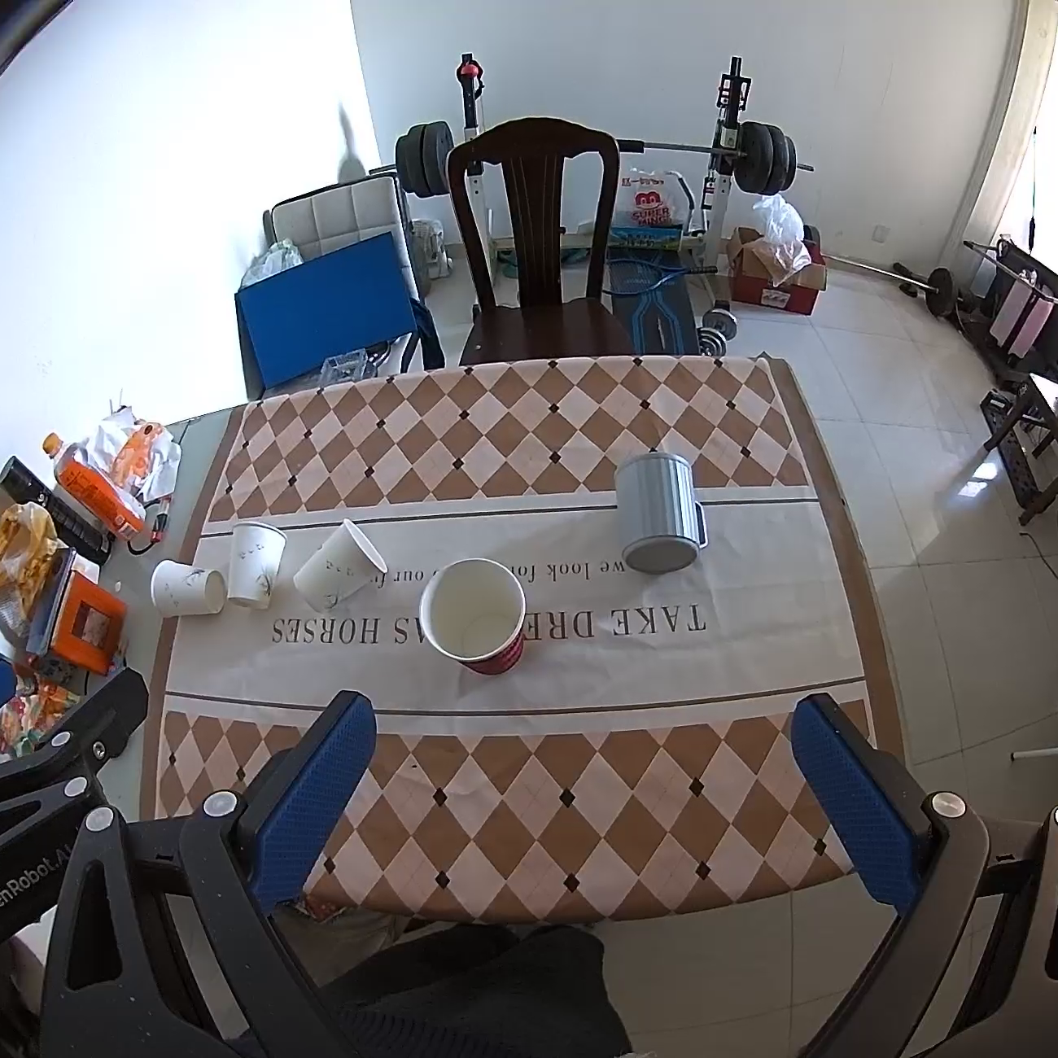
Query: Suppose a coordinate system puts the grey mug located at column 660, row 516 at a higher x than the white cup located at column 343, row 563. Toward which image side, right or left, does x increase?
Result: Right
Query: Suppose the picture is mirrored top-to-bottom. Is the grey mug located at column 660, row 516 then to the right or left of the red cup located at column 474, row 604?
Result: Right
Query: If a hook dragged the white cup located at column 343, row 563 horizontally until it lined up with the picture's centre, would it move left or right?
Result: Right
